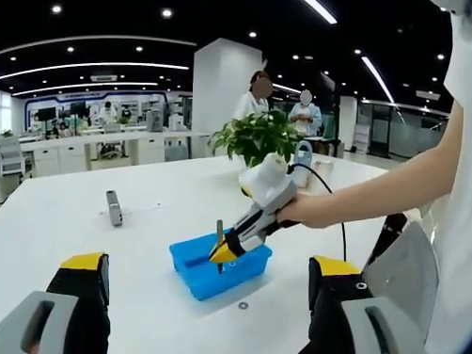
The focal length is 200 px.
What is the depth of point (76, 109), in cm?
408.8
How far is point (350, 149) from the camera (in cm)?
491.1
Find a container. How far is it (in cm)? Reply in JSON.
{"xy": [201, 275], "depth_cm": 33.7}
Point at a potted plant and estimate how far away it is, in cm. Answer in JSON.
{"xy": [255, 136], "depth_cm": 75.6}
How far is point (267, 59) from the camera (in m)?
3.63
